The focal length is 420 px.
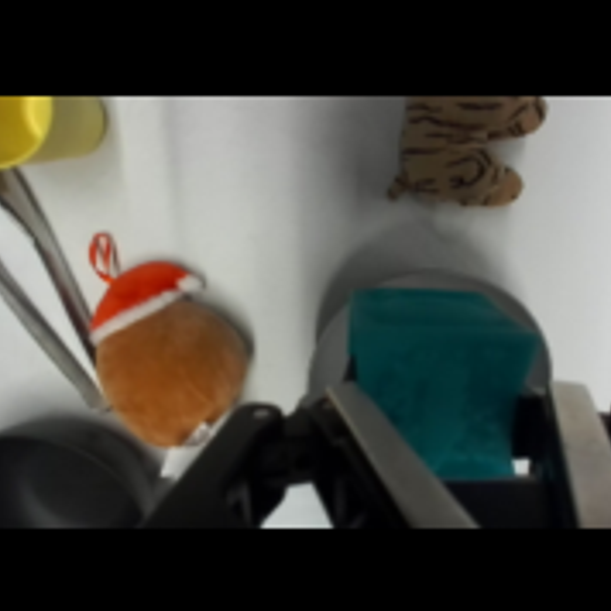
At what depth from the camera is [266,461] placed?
10.4cm

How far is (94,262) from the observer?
336 millimetres

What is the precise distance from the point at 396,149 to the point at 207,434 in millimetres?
246

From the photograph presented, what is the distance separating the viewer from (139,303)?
0.29 m

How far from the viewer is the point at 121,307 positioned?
0.29 meters

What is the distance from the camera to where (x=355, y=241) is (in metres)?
0.32

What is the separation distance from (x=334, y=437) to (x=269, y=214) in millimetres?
246

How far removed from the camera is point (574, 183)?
0.30 m

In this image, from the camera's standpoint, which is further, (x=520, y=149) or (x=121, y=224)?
(x=121, y=224)

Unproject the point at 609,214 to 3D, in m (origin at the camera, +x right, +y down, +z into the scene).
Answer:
(0.231, -0.070, 0.301)

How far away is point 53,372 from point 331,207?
266 millimetres

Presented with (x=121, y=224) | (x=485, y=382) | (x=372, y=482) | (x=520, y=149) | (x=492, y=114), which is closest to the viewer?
(x=372, y=482)

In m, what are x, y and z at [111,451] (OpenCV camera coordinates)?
(-0.156, 0.119, 0.347)

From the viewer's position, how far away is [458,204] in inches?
12.10

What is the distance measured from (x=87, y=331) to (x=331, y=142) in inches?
9.42

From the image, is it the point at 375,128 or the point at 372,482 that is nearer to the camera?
the point at 372,482

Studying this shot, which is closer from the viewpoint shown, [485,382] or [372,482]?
[372,482]

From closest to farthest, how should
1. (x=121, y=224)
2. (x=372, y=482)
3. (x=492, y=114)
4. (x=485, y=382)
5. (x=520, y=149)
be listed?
(x=372, y=482) < (x=485, y=382) < (x=492, y=114) < (x=520, y=149) < (x=121, y=224)

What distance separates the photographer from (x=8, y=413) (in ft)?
1.22

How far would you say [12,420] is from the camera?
1.226 feet

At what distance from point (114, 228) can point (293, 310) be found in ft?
0.49

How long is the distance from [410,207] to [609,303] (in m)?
0.18

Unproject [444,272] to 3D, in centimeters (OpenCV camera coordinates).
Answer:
(9.2, -2.2, 26.9)
